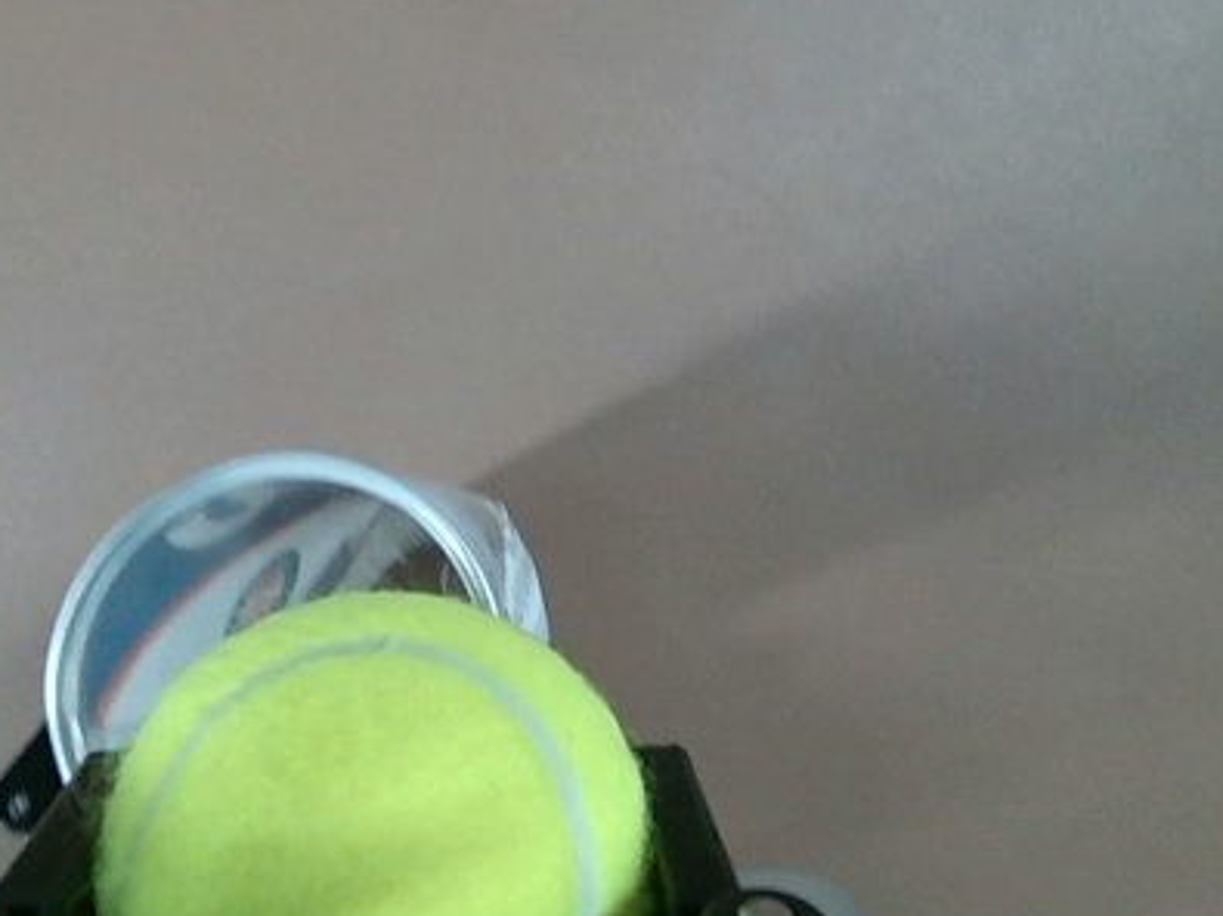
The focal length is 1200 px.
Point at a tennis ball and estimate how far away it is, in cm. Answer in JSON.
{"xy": [373, 868], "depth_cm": 11.1}
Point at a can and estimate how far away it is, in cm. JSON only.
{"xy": [261, 533], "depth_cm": 17.1}
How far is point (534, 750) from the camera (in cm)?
12.0
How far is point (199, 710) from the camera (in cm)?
12.4
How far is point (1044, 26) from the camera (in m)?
0.371
